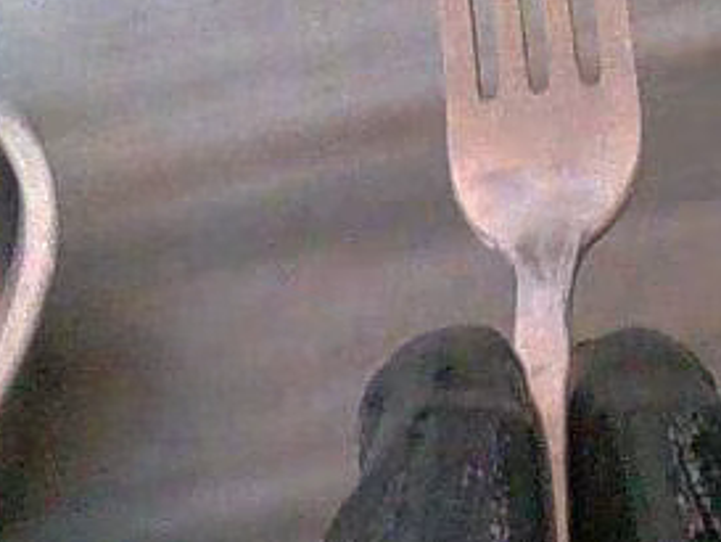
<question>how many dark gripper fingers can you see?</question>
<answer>two</answer>
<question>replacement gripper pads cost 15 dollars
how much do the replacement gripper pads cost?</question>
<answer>15 dollars</answer>
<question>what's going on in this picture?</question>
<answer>a gripper with two dark fingers is holding a fork by its handle over a greyish surface, with a pale curved edge of something at the left.</answer>
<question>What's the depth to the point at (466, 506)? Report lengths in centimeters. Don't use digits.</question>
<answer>Seven centimetres</answer>
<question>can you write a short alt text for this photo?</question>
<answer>a metal fork held upright between two dark gripper fingers above a blurry grey-brown surface.</answer>
